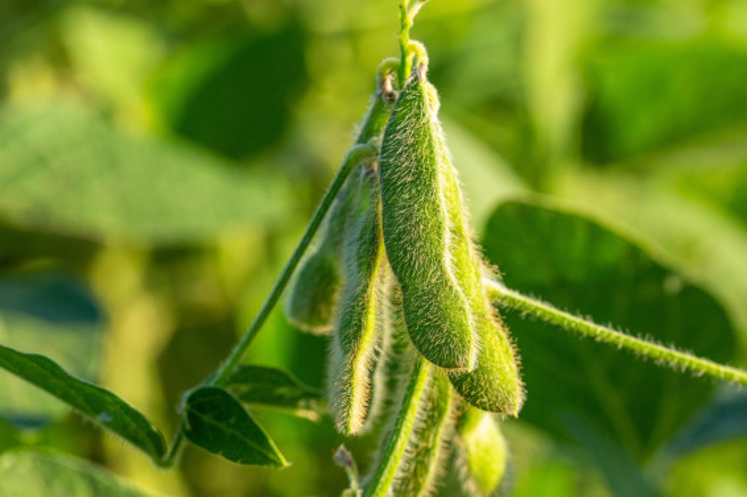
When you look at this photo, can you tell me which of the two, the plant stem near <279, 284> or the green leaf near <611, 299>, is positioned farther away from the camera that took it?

the green leaf

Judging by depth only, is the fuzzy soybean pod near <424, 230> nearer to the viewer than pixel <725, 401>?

yes

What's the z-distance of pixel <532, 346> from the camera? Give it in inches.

12.9 in

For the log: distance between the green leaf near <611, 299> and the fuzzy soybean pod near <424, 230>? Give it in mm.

90 mm

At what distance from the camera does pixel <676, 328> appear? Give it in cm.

33.0 cm

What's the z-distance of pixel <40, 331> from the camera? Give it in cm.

37.1 cm

